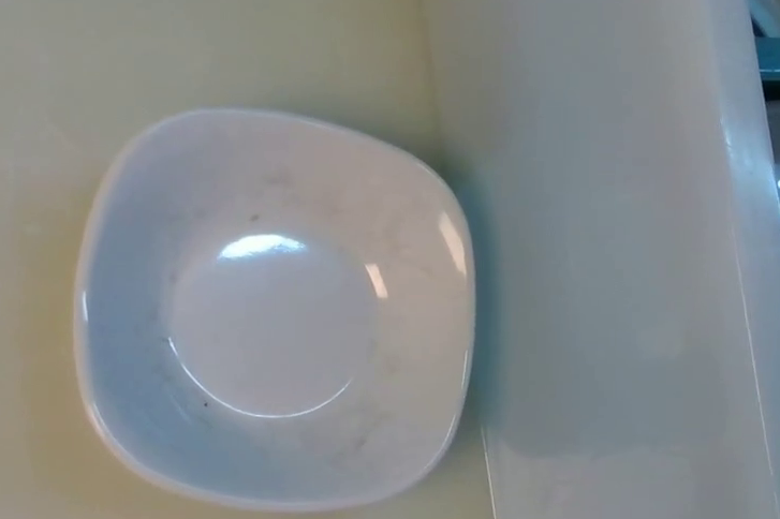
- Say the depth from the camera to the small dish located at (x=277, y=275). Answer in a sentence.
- Along the camera's viewing axis, the small dish located at (x=277, y=275) is 33.2 centimeters out.
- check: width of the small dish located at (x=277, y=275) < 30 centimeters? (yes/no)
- yes
